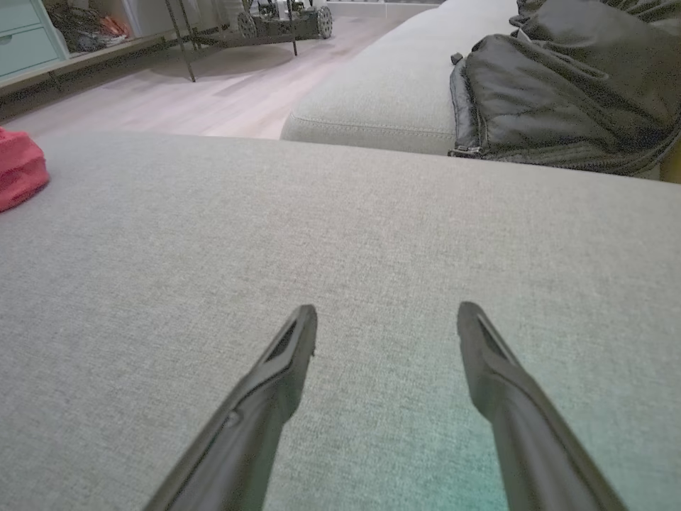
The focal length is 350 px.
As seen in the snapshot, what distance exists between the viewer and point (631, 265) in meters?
0.18

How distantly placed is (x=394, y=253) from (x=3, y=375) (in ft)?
0.67

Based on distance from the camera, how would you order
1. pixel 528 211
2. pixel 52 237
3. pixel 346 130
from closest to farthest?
1. pixel 528 211
2. pixel 52 237
3. pixel 346 130

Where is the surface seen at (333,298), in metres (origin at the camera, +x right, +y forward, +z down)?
(-0.003, 0.186, 0.023)

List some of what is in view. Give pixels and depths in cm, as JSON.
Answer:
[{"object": "dark jacket", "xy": [565, 79], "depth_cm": 37.5}]

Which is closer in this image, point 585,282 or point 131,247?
point 585,282

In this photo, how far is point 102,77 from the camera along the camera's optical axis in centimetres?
219.5

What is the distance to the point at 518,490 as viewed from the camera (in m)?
0.06

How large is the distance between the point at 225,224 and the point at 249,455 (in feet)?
0.65

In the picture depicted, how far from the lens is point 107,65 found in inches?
94.04

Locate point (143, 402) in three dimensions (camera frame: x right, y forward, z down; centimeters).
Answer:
(-8.3, 15.8, 6.2)

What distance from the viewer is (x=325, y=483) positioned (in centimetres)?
12.6

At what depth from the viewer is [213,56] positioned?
2.35 m

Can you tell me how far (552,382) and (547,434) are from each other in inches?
3.80

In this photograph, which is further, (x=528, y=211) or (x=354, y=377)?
(x=528, y=211)

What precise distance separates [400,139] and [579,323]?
381mm

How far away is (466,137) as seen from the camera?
40.2 centimetres

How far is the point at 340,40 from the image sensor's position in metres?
2.51
